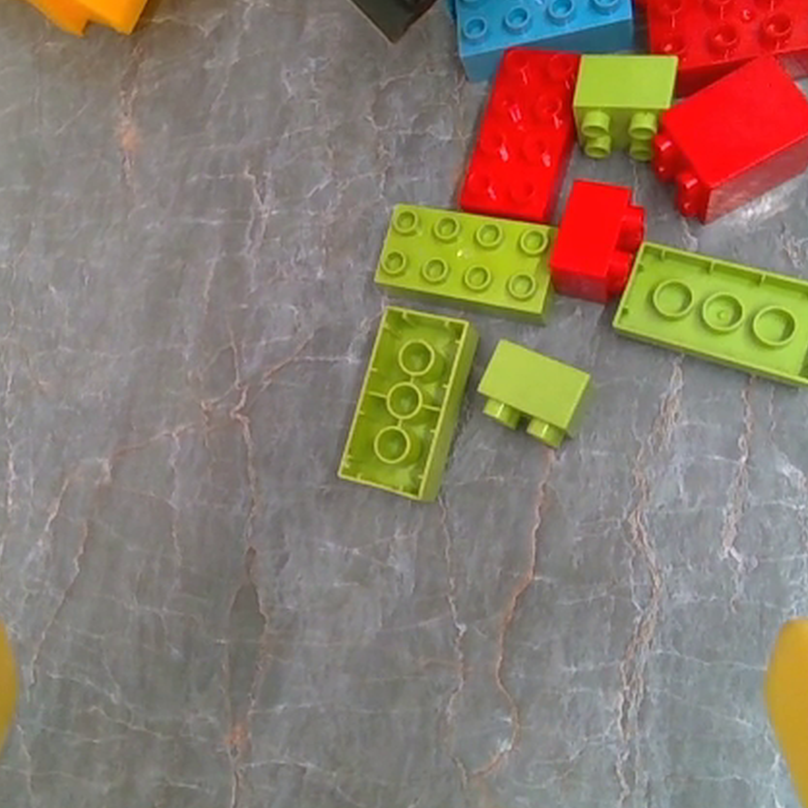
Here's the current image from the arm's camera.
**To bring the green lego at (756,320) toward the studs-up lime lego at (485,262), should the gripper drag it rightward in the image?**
no

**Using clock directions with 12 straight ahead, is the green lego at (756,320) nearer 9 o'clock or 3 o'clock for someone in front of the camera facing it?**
9 o'clock

